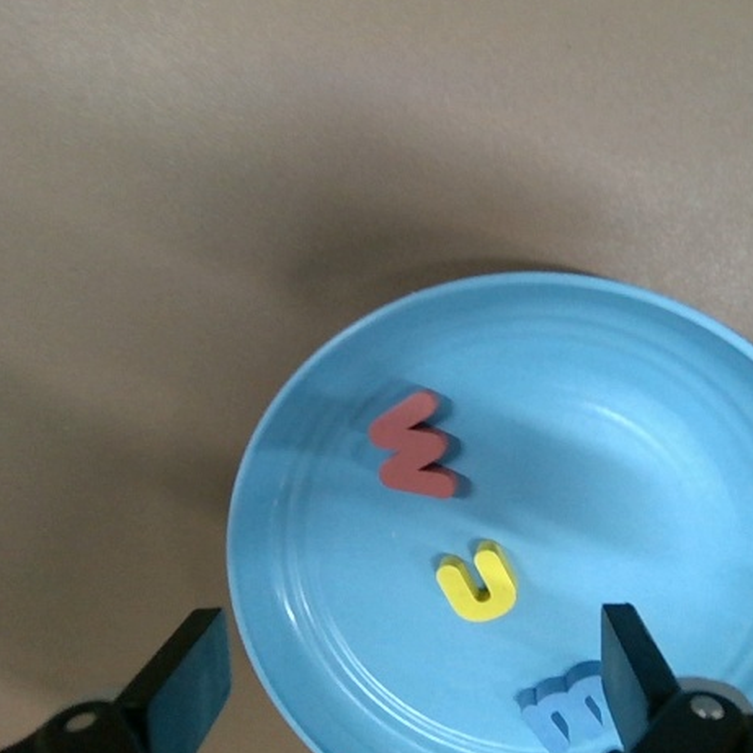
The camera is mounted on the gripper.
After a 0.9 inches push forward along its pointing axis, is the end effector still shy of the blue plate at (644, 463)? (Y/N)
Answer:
Y
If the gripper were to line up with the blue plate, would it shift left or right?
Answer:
right
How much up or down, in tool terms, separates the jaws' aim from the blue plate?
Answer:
Looks like 1.2 inches up.
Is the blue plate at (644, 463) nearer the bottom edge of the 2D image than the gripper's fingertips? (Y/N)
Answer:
N.
